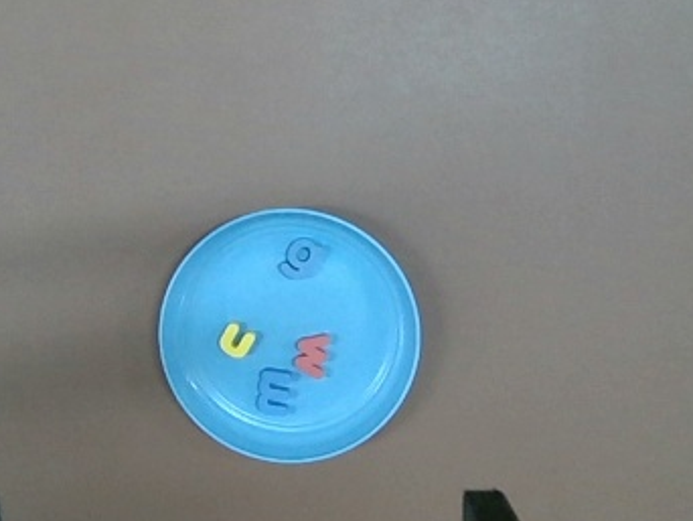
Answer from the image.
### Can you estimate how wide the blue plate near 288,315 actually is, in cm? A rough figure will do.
Maybe 20cm.

